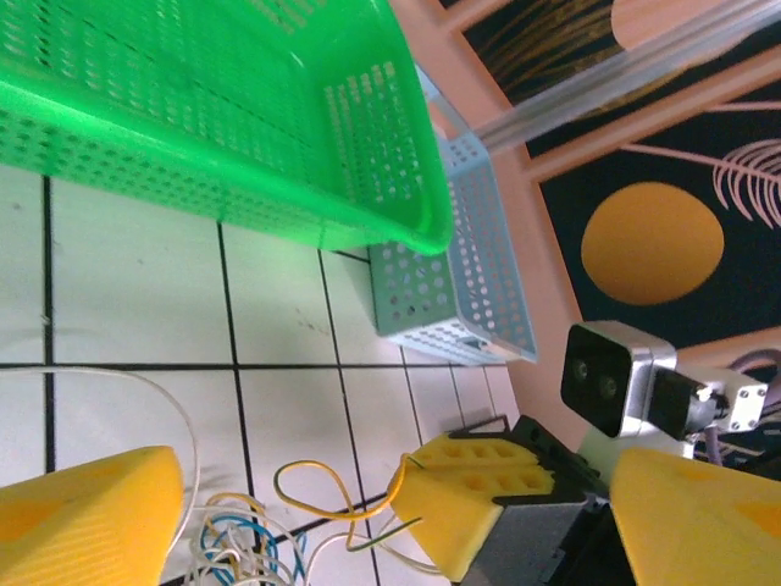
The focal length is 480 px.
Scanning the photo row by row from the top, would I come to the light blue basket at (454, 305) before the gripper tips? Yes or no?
Yes.

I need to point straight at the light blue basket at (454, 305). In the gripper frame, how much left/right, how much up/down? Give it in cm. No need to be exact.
It's 5 centimetres right and 11 centimetres down.

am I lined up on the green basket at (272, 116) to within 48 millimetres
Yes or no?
No

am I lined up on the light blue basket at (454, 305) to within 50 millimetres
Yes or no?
No

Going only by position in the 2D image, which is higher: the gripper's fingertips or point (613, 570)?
The gripper's fingertips are higher in the 2D image.

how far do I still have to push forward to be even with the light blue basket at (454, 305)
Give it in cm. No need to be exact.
That'd be 27 centimetres.

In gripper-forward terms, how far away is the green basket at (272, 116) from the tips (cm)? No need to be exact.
Roughly 34 centimetres.

